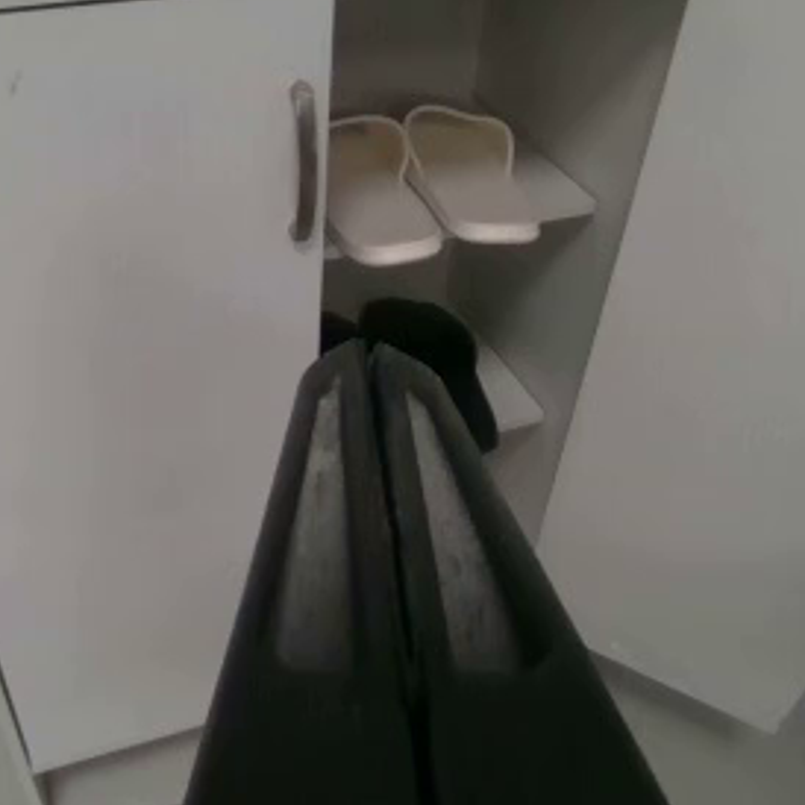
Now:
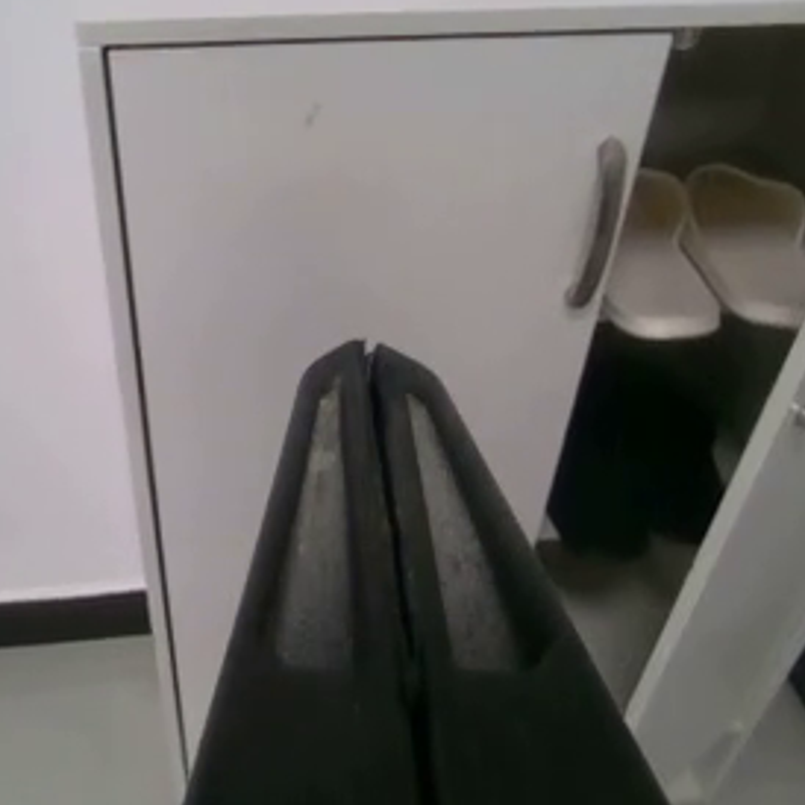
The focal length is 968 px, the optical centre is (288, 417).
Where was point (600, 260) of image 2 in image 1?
[312, 194]
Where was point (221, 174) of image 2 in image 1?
out of view
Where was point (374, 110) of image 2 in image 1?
[73, 74]
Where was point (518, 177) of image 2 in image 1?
[222, 126]
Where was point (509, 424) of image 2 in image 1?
[265, 359]
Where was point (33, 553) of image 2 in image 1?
out of view
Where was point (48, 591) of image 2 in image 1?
out of view
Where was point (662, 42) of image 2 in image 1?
out of view
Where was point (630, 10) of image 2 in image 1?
out of view
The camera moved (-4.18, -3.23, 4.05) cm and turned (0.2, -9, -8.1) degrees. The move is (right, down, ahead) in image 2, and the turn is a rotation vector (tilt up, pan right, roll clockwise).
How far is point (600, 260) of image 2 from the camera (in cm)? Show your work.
Same point in image 1: (312, 194)
Lens distortion: small
With the camera's turn undone = (312, 194) rotated by (-0.2, 9, 8.1) degrees = (497, 210)
Shift in x = 497 - 600 = -103 px
Pixels from centre = 497 - 288 = 209 px
Depth = (focal length * move right - pixels from centre * move ahead) / shift = (968 * (-4.18) - 209 * 4.05) / (-103) = (-4046.24 - 846.45) / (-103) = -4892.69 / (-103) = 47.5 cm
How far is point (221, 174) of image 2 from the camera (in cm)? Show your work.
Same point in image 1: out of view, so can't triangulate
Estimated depth: about 41.0 cm
